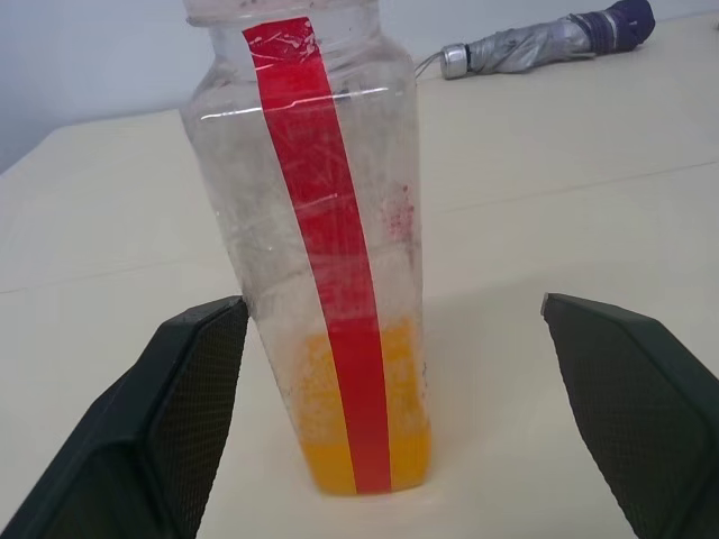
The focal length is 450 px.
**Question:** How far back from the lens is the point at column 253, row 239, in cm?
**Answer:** 9.5 centimetres

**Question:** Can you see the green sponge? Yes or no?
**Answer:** no

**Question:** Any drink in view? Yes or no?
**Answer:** yes

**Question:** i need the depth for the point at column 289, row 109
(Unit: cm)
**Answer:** 8.3 centimetres

